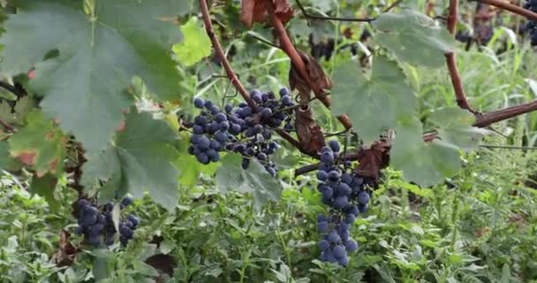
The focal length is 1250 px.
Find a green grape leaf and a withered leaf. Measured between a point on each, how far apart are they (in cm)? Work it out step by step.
Green grape leaf: pixel (138, 162), depth ≈ 154.6 cm
Withered leaf: pixel (313, 75), depth ≈ 171.0 cm
Gap across the image ≈ 25.1 cm
Depth gap = 171.0 - 154.6 = 16.4 cm
Total distance = √(gap across the image² + depth gap²) = √(25.1² + 16.4²) = 30.0 cm
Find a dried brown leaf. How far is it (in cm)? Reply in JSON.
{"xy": [308, 132], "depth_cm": 176.1}
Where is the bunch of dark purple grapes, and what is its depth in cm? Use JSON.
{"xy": [339, 204], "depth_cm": 170.1}
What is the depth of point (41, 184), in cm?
171.2
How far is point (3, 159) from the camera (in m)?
1.624
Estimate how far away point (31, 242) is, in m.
2.095
